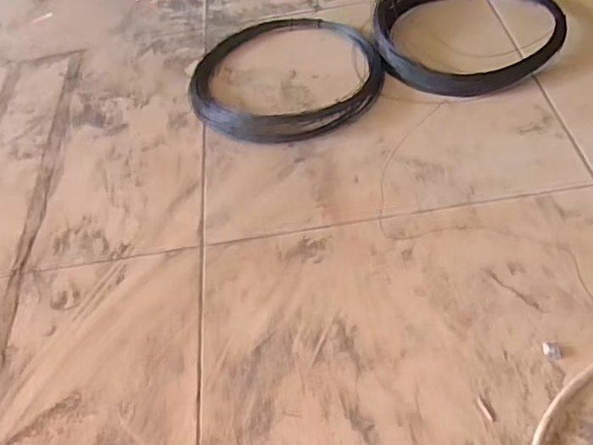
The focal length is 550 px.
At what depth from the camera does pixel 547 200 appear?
2.107 ft

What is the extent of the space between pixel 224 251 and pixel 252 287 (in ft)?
0.214

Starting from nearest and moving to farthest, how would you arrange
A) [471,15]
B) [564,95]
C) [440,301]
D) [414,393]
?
[414,393], [440,301], [564,95], [471,15]

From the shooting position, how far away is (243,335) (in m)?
0.601

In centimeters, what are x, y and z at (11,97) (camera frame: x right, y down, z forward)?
(-46.8, -20.5, 90.1)

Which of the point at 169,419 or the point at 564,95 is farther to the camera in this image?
the point at 564,95

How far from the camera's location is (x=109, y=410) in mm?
571

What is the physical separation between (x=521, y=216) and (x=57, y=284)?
0.564 metres

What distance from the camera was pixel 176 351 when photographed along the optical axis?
0.600 metres

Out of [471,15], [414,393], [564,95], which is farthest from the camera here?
[471,15]

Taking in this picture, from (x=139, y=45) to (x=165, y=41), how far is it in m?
0.046

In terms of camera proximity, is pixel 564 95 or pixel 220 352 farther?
pixel 564 95

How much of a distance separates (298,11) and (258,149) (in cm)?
29.8

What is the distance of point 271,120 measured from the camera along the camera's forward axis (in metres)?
0.755

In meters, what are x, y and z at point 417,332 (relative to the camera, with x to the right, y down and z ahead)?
(0.127, 0.115, 0.574)

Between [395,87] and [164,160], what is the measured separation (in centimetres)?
34.6

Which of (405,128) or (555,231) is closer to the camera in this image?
(555,231)

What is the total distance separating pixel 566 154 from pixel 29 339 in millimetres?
680

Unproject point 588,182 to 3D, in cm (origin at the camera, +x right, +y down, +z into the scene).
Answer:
(34.4, -4.7, 64.6)

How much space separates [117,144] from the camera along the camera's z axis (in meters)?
0.810

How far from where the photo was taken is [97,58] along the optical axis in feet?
3.063

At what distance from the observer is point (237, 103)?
2.744 ft

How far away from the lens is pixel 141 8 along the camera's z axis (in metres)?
0.999
